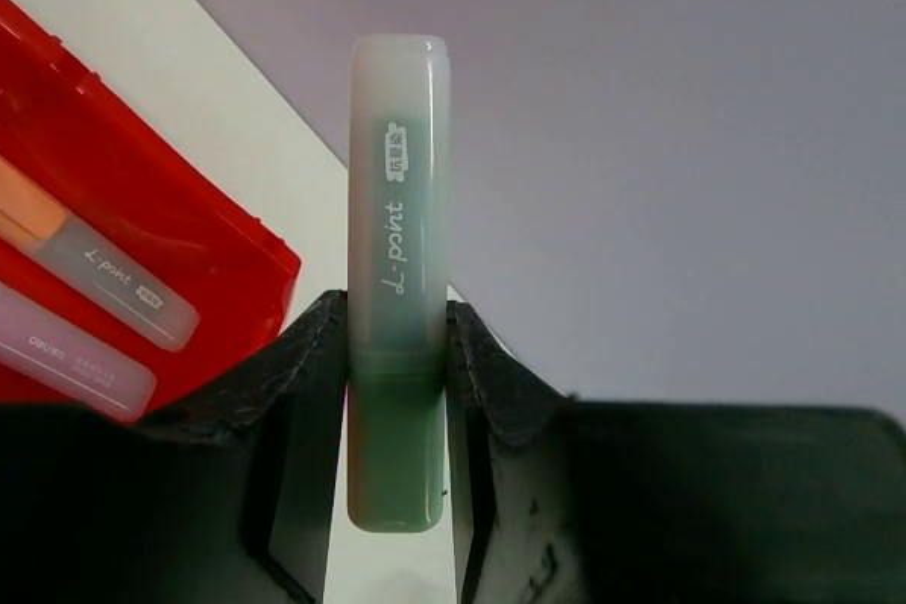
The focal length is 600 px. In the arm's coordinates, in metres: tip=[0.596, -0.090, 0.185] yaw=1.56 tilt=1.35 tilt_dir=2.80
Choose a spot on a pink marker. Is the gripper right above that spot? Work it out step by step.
Pink marker: at (34, 333)
Where the gripper would land: (93, 348)
Offset right in the picture: about -0.022 m
Offset up in the picture: about 0.003 m
Picture right, in the arm's axes = (cos(yaw), sin(yaw)) = (cos(1.56), sin(1.56)) = (0.011, 1.000)
Picture up, in the arm's axes = (-sin(yaw), cos(yaw)) = (-1.000, 0.011)
Move = offset right * picture right + offset up * picture up = -0.022 * (0.011, 1.000) + 0.003 * (-1.000, 0.011) = (-0.003, -0.022) m
Target = tip + move = (0.596, -0.090) + (-0.003, -0.022) = (0.593, -0.112) m
Distance to move = sqrt((-0.003)^2 + (-0.022)^2) = 0.022 m
Lined up (within 0.02 m)? 0.022 >= 0.02, so no
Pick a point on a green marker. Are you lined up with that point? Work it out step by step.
Green marker: at (398, 287)
Where the gripper would land: (93, 348)
Offset right in the picture: about -0.017 m, after correcting for the viewing angle (in raw pixels, the point is right of the landing spot)
Offset up in the picture: about 0.002 m
Picture right, in the arm's axes = (cos(yaw), sin(yaw)) = (cos(1.56), sin(1.56)) = (0.011, 1.000)
Picture up, in the arm's axes = (-sin(yaw), cos(yaw)) = (-1.000, 0.011)
Move = offset right * picture right + offset up * picture up = -0.017 * (0.011, 1.000) + 0.002 * (-1.000, 0.011) = (-0.002, -0.017) m
Target = tip + move = (0.596, -0.090) + (-0.002, -0.017) = (0.594, -0.107) m
Distance to move = sqrt((-0.002)^2 + (-0.017)^2) = 0.017 m
Lined up (within 0.02 m)? 0.017 < 0.02, so yes
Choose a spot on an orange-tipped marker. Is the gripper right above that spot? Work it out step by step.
Orange-tipped marker: at (64, 245)
Where the gripper would land: (93, 348)
Offset right in the picture: about -0.018 m
Offset up in the picture: about 0.037 m
Picture right, in the arm's axes = (cos(yaw), sin(yaw)) = (cos(1.56), sin(1.56)) = (0.011, 1.000)
Picture up, in the arm's axes = (-sin(yaw), cos(yaw)) = (-1.000, 0.011)
Move = offset right * picture right + offset up * picture up = -0.018 * (0.011, 1.000) + 0.037 * (-1.000, 0.011) = (-0.037, -0.018) m
Target = tip + move = (0.596, -0.090) + (-0.037, -0.018) = (0.559, -0.108) m
Distance to move = sqrt((-0.037)^2 + (-0.018)^2) = 0.041 m
Lined up (within 0.02 m)? 0.041 >= 0.02, so no
